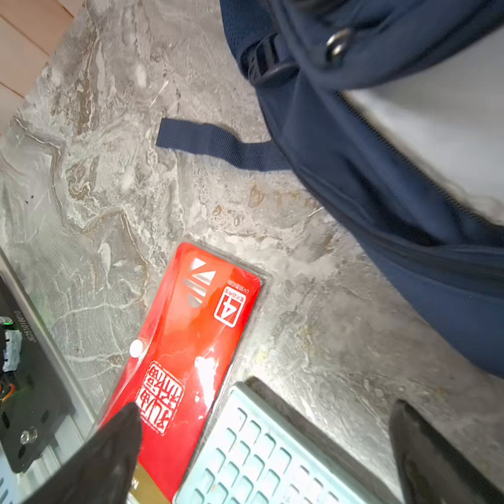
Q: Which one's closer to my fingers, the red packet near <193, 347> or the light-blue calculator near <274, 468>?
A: the light-blue calculator
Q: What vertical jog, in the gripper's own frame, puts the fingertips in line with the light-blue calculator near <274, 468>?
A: 8.5 cm down
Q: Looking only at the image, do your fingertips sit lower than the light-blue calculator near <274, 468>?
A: no
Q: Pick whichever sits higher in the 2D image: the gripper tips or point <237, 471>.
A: the gripper tips
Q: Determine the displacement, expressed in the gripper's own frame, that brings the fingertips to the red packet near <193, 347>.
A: 4.9 cm left, 6.1 cm down and 9.2 cm forward
